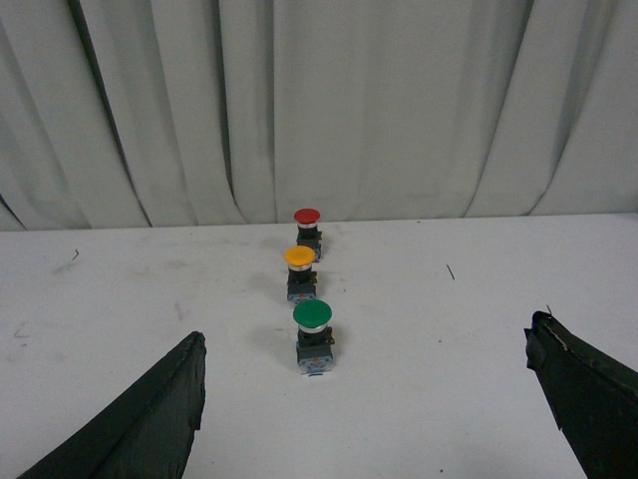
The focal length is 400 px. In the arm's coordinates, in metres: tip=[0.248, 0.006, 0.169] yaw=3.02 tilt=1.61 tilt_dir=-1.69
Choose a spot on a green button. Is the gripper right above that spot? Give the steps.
Green button: at (311, 313)
Going straight down, the gripper lands: below the image
Offset right in the image ≈ -0.023 m
Offset up in the image ≈ 0.238 m
Image right, in the arm's axes = (cos(yaw), sin(yaw)) = (cos(3.02), sin(3.02)) = (-0.993, 0.121)
Image up, in the arm's axes = (-sin(yaw), cos(yaw)) = (-0.121, -0.993)
Move = offset right × image right + offset up × image up = -0.023 × (-0.993, 0.121) + 0.238 × (-0.121, -0.993) = (-0.006, -0.239) m
New position = tip + move = (0.248, 0.006) + (-0.006, -0.239) = (0.242, -0.233) m
Length of the move = √((-0.006)² + (-0.239)²) = 0.239 m
Lined up (within 0.02 m)? 0.239 ≥ 0.02, so no
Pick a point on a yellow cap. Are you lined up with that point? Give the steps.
Yellow cap: at (297, 256)
Going straight down, the gripper lands: below the image
Offset right in the image ≈ -0.042 m
Offset up in the image ≈ 0.342 m
Image right, in the arm's axes = (cos(yaw), sin(yaw)) = (cos(3.02), sin(3.02)) = (-0.993, 0.121)
Image up, in the arm's axes = (-sin(yaw), cos(yaw)) = (-0.121, -0.993)
Move = offset right × image right + offset up × image up = -0.042 × (-0.993, 0.121) + 0.342 × (-0.121, -0.993) = (0.000, -0.345) m
New position = tip + move = (0.248, 0.006) + (0.000, -0.345) = (0.248, -0.339) m
Length of the move = √(0.000² + (-0.345)²) = 0.345 m
Lined up (within 0.02 m)? 0.345 ≥ 0.02, so no
